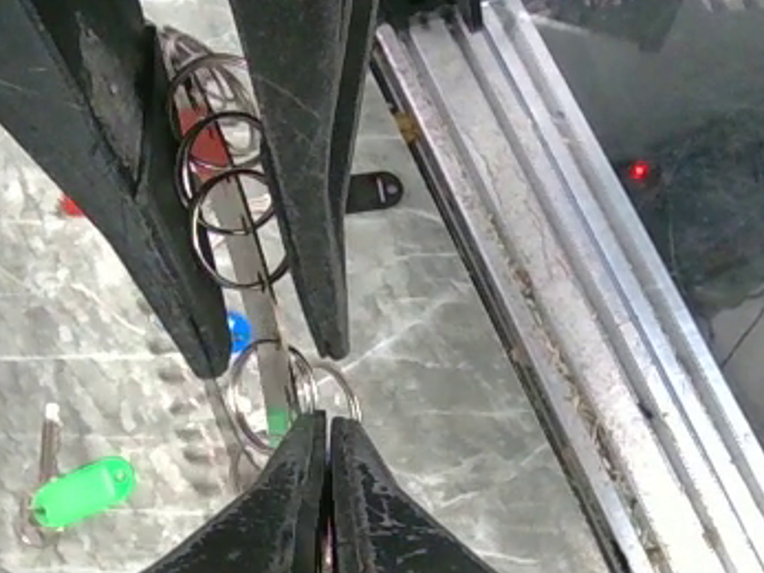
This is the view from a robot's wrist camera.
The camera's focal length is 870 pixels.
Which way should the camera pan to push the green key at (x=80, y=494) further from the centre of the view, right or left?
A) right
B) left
A)

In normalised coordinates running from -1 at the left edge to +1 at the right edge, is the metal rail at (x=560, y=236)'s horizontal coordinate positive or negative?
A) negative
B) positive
B)

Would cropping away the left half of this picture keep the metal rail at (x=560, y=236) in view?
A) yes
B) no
A)

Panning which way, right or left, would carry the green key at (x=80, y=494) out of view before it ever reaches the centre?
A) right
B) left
A)

